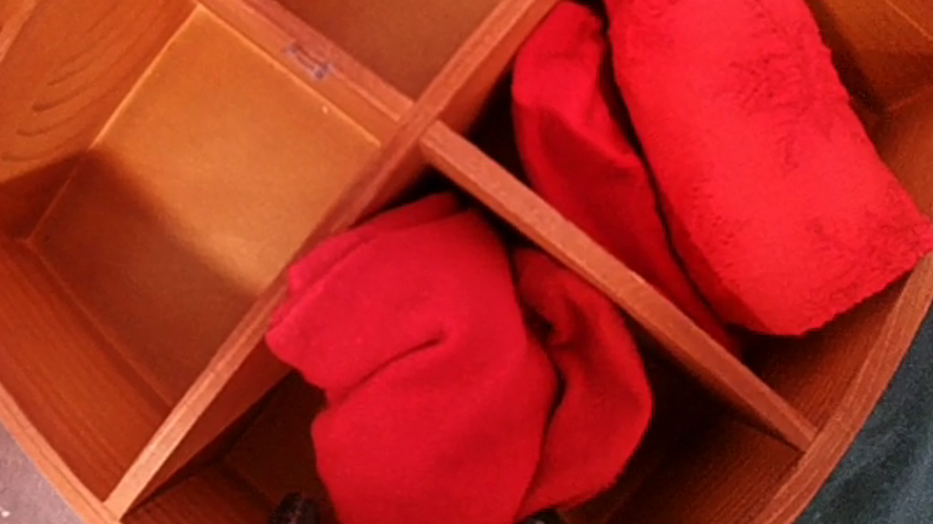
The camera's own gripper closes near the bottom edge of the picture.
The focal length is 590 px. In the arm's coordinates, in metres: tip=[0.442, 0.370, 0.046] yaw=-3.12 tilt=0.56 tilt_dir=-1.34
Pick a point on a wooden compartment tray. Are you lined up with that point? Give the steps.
Wooden compartment tray: pixel (169, 35)
Going straight down, the gripper lands at: (411, 523)
Gap right in the picture ≈ -0.067 m
Gap up in the picture ≈ 0.108 m
Picture right, in the arm's axes = (cos(yaw), sin(yaw)) = (cos(-3.12), sin(-3.12)) = (-1.000, -0.022)
Picture up, in the arm's axes = (-sin(yaw), cos(yaw)) = (0.022, -1.000)
Move = gap right × picture right + gap up × picture up = -0.067 × (-1.000, -0.022) + 0.108 × (0.022, -1.000) = (0.069, -0.107) m
Goal = tip + move = (0.442, 0.370) + (0.069, -0.107) = (0.511, 0.263) m
Length of the move = √(0.069² + (-0.107)²) = 0.127 m
Lined up (within 0.02 m)? 0.127 ≥ 0.02, so no
